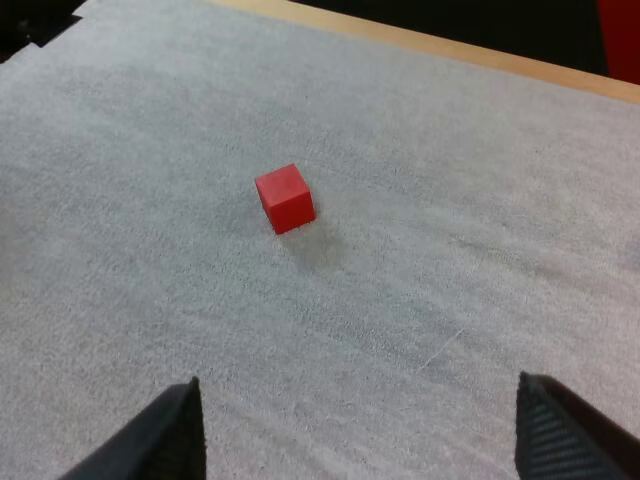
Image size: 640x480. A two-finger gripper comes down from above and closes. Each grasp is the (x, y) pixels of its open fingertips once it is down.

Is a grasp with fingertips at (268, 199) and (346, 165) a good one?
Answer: No

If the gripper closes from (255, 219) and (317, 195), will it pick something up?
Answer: Yes

